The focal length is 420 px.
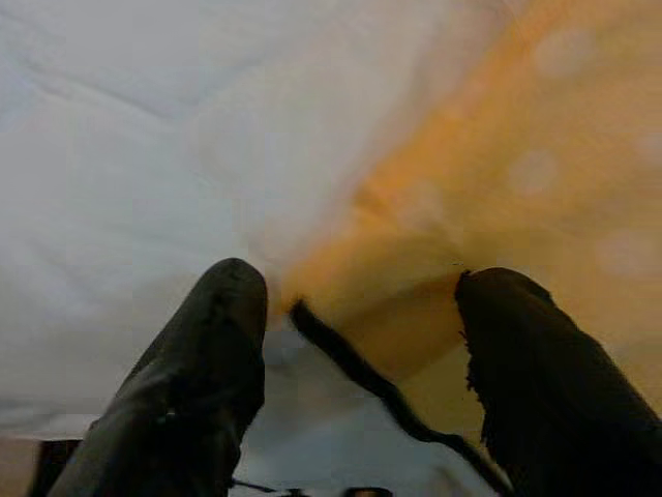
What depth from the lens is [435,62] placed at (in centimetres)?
11.1

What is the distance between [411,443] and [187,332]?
83 mm

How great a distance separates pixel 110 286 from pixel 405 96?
0.097 m

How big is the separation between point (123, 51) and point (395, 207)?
0.282ft

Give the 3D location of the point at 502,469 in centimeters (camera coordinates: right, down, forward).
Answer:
(3.2, 4.2, 8.0)

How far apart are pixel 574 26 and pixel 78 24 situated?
0.124 meters

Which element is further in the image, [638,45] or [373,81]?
[373,81]

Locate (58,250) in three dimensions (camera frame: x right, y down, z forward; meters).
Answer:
(-0.075, 0.001, 0.116)

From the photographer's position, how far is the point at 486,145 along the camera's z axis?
9.8cm

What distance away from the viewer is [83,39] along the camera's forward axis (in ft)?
0.373

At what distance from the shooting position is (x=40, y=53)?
0.112 metres

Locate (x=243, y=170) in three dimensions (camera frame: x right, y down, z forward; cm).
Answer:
(-2.3, -2.0, 11.1)

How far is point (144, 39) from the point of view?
0.116 metres

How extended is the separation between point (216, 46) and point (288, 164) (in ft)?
0.136

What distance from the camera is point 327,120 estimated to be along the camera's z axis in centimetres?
11.4

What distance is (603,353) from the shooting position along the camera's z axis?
69 mm

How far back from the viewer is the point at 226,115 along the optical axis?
115 mm

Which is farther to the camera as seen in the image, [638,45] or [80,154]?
[80,154]

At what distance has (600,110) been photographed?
0.088 meters
